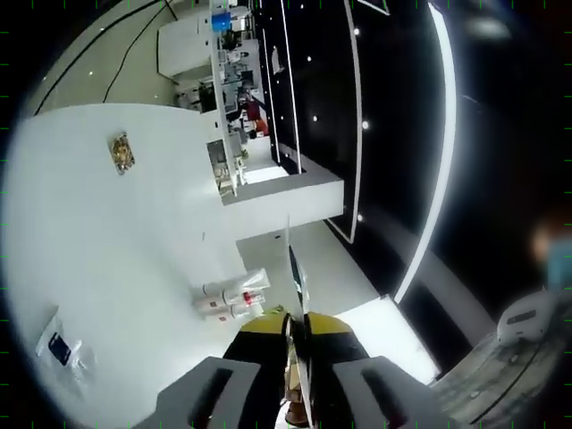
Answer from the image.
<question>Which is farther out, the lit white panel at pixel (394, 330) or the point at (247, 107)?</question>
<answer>It's the point at (247, 107).</answer>
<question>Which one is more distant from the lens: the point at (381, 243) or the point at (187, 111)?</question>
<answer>The point at (381, 243) is farther.</answer>
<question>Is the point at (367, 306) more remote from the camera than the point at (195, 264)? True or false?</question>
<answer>true</answer>
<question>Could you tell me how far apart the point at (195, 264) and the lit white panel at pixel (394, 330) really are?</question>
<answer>2.93 meters or so.</answer>
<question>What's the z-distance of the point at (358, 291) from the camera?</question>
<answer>Somewhere near 2.86 meters.</answer>
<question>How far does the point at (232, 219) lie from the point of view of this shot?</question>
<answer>Somewhere near 2.88 meters.</answer>
